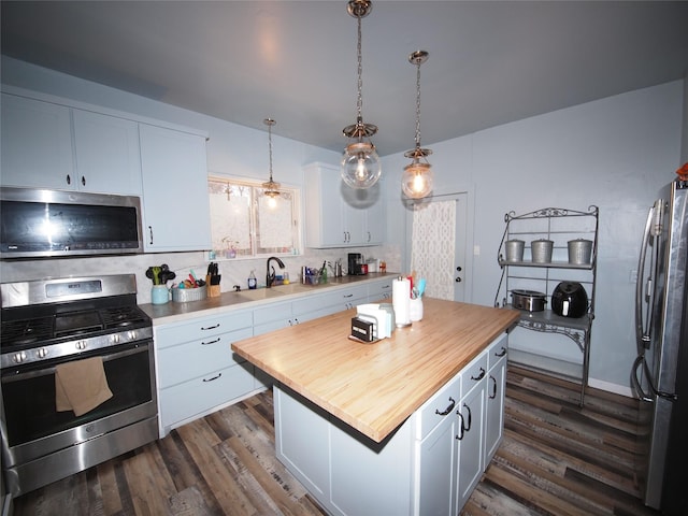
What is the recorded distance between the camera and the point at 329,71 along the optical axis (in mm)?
2033

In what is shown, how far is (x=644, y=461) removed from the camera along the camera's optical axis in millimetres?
1575

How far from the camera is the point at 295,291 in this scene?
289 centimetres

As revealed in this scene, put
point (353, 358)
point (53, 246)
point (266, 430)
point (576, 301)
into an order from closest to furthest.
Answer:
point (353, 358) → point (53, 246) → point (266, 430) → point (576, 301)

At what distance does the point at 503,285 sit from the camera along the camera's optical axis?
3.23 meters

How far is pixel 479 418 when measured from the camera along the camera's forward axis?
1542 mm

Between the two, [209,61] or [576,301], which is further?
[576,301]

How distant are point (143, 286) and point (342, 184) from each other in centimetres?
252

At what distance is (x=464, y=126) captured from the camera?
313cm

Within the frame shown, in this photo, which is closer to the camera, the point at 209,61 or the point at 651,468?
the point at 651,468

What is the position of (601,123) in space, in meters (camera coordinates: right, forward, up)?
(2.42, 2.57, 1.27)

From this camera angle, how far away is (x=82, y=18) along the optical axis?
1.52 metres

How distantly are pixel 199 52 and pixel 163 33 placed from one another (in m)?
0.21

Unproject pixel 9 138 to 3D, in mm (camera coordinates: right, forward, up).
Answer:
(-2064, 1683, 739)

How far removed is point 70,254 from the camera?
184 centimetres

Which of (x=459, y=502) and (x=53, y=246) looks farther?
(x=53, y=246)

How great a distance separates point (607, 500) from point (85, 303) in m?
3.69

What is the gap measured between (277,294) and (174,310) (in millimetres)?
915

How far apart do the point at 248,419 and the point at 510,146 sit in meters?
3.83

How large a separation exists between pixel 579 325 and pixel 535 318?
318 mm

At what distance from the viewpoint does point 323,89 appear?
2285mm

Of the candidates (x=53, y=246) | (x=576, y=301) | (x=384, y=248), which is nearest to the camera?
(x=53, y=246)

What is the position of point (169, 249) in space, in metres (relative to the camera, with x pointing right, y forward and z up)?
(-1.49, 2.33, 0.07)
